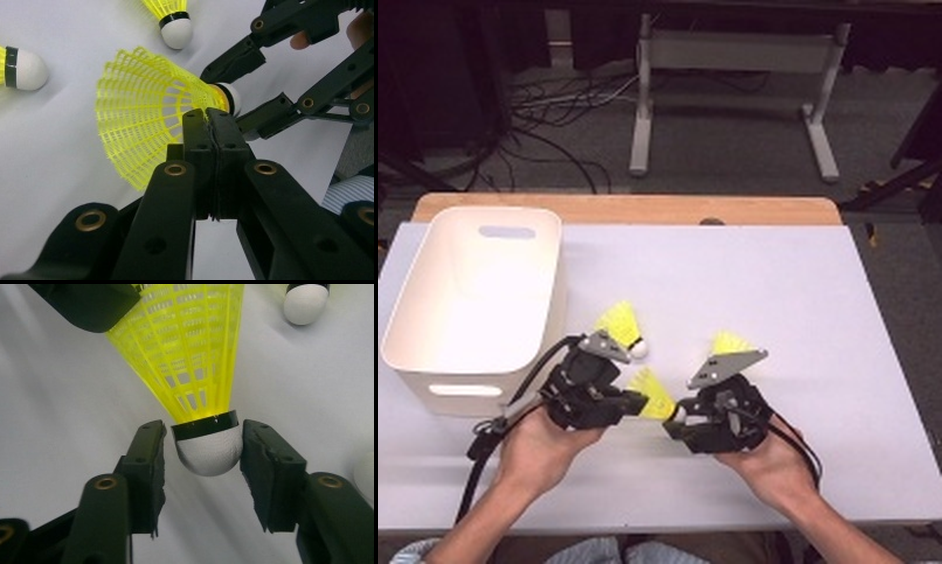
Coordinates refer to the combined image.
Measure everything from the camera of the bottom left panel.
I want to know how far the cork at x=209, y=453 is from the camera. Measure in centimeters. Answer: Maybe 7.8 cm.
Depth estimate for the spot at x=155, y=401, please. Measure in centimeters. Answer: The depth is 16.8 cm.
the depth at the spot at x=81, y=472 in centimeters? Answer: Approximately 15.4 cm.
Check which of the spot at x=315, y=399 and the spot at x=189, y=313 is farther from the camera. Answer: The spot at x=315, y=399 is the more distant one.
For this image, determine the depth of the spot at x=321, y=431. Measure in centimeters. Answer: Looks like 15.0 cm.
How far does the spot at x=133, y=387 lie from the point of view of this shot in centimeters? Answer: About 17.4 cm.
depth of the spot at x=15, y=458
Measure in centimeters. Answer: I'd estimate 16.1 cm.
